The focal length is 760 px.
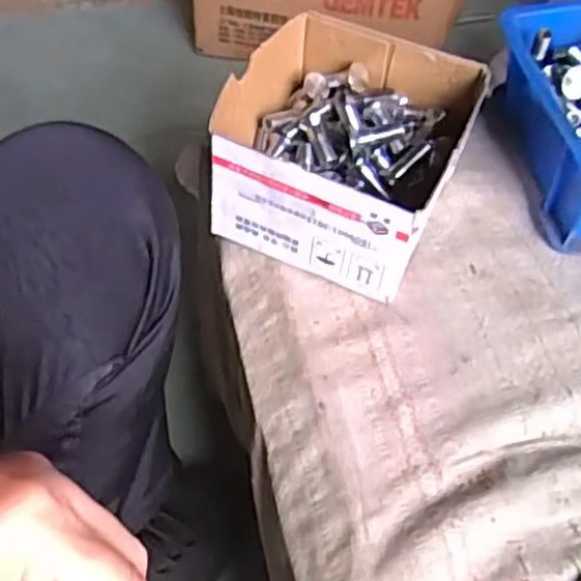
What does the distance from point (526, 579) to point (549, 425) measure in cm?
9.6

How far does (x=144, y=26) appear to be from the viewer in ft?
3.893

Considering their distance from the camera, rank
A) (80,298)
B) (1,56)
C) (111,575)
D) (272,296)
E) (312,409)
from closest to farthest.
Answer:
(111,575)
(80,298)
(312,409)
(272,296)
(1,56)

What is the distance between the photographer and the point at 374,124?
496 mm

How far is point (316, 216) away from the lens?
444 millimetres

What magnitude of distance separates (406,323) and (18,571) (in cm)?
30.4

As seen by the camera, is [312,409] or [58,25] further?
[58,25]

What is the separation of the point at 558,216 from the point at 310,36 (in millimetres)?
208

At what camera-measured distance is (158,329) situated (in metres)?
0.429

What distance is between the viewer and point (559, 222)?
20.17 inches

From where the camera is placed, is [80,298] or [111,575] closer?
[111,575]

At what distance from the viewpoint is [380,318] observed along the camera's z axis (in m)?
0.471

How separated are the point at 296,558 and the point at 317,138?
264 mm

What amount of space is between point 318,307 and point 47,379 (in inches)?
6.80

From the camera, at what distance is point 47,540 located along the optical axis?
21.2cm

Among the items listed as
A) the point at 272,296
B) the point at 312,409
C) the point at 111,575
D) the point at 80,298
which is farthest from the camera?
the point at 272,296

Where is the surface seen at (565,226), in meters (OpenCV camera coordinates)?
(0.182, -0.042, 0.510)

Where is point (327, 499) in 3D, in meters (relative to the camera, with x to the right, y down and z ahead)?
(0.020, 0.111, 0.397)

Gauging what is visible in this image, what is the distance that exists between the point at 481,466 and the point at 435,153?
0.667 feet

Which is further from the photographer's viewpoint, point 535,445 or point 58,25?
point 58,25

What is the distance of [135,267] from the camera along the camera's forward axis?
39.1 centimetres

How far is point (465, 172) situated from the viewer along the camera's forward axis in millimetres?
555

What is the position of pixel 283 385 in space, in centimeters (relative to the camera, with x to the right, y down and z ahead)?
(-0.4, 5.6, 44.2)
